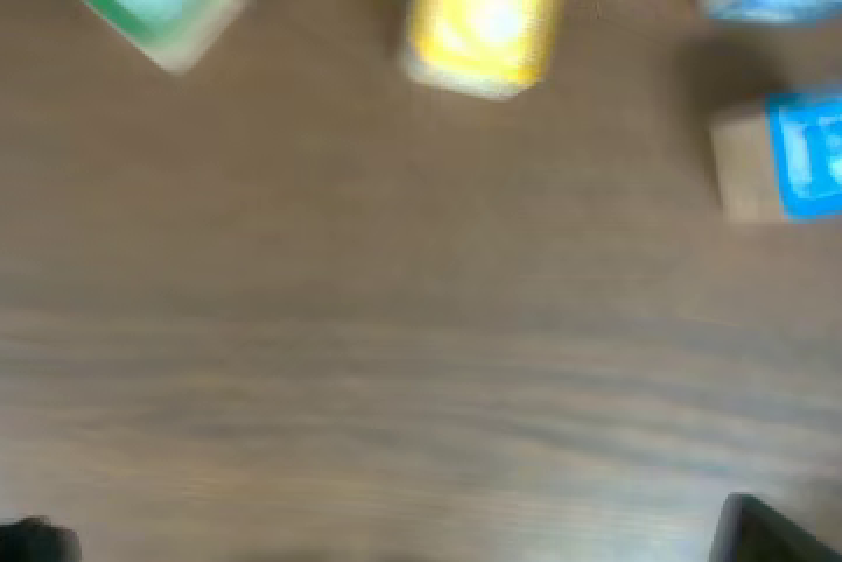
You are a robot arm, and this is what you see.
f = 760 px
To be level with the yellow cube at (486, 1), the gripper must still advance 6.0in.
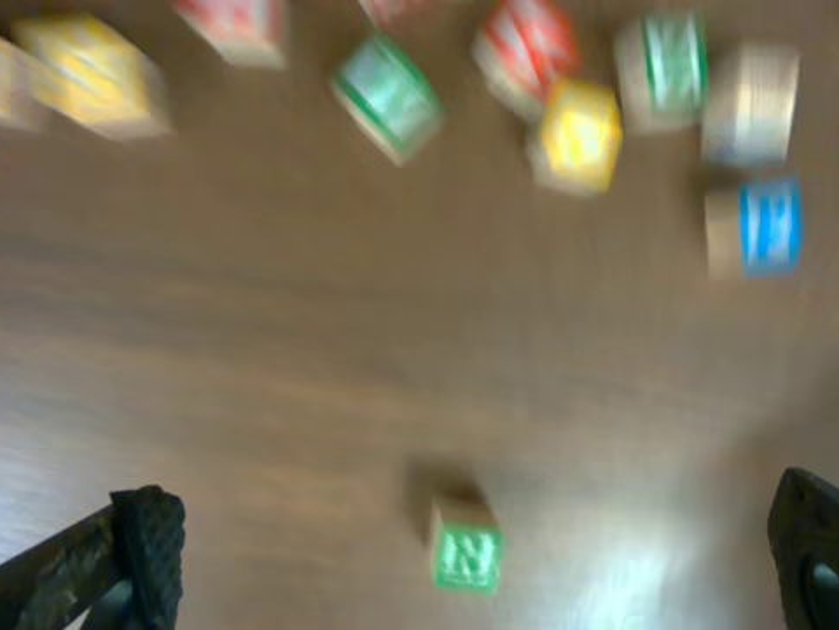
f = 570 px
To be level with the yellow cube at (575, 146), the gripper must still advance 7.9in.
